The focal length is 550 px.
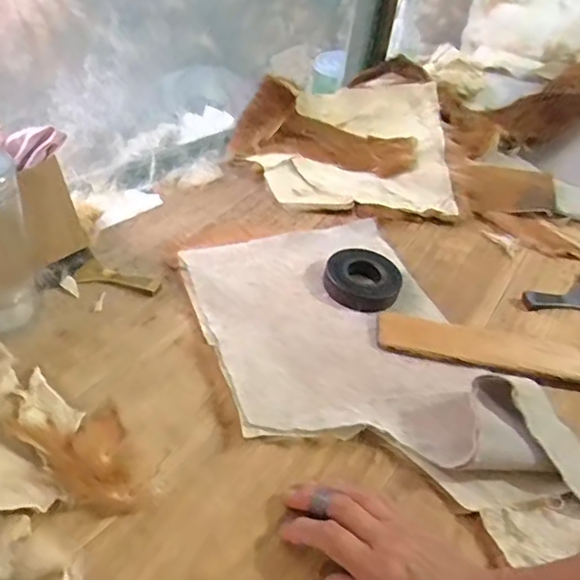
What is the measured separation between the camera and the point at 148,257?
25.91 inches

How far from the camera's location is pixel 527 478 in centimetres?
48.6

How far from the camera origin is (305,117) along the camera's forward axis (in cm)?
90.3

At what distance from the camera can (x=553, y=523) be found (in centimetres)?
46.3

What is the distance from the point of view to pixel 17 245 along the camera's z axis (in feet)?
1.656

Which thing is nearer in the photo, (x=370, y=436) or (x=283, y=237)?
(x=370, y=436)

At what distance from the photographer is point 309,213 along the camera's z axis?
781mm

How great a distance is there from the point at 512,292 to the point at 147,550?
0.532 metres

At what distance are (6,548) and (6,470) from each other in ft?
0.224

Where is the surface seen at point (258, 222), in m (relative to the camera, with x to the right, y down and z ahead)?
(-0.043, -0.092, 0.748)

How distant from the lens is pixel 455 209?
0.815m

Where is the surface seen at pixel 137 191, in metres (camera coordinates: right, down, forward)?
(-0.215, -0.138, 0.766)

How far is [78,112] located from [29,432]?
404 mm

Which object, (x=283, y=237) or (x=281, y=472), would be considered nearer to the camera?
(x=281, y=472)

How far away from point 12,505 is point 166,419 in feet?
0.452

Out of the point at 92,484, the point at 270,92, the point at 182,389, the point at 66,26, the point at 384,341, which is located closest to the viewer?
the point at 92,484

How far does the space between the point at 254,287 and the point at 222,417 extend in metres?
0.173

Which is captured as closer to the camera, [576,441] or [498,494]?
[498,494]

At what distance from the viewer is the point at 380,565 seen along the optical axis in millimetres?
381

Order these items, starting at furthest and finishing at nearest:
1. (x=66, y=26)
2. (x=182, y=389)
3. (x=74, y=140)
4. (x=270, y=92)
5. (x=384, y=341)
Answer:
(x=66, y=26) → (x=270, y=92) → (x=74, y=140) → (x=384, y=341) → (x=182, y=389)

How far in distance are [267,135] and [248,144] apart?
0.113 ft

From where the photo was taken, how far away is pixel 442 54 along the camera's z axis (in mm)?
1195

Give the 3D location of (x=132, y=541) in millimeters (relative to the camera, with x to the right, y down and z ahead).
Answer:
(-116, 185, 405)
